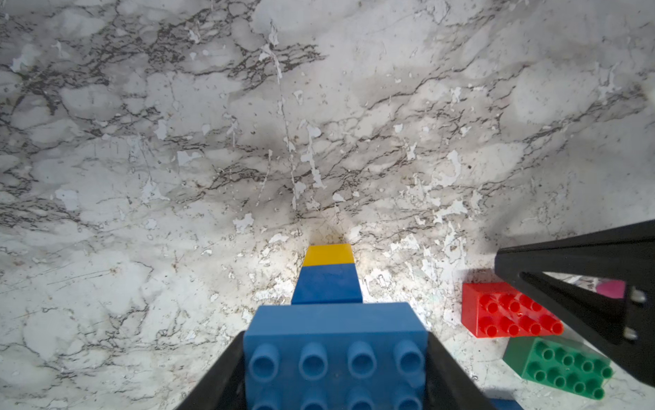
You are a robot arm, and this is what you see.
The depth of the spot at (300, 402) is 76 millimeters.
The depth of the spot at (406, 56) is 173 millimeters.
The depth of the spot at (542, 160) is 181 millimeters.
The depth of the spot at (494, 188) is 182 millimeters.
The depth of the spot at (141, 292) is 181 millimeters.
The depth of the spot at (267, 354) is 74 millimeters.
